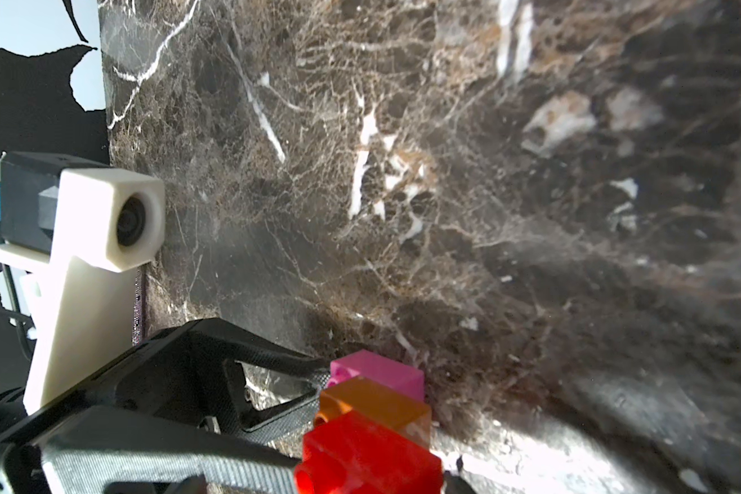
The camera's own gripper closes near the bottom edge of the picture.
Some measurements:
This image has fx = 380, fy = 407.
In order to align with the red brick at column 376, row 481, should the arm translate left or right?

Right.

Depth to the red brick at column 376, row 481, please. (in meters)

0.092 m.

